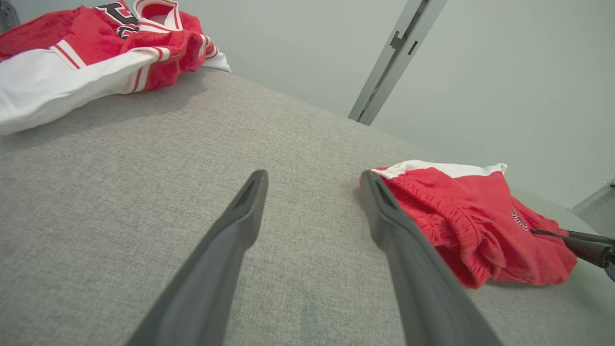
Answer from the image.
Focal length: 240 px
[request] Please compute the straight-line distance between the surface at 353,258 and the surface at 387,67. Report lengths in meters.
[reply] 0.586 metres.
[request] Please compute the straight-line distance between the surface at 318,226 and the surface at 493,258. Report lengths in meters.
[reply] 0.140 metres.
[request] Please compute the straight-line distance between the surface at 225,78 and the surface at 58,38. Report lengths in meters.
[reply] 0.193 metres.
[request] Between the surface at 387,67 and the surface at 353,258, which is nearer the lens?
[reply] The surface at 353,258.
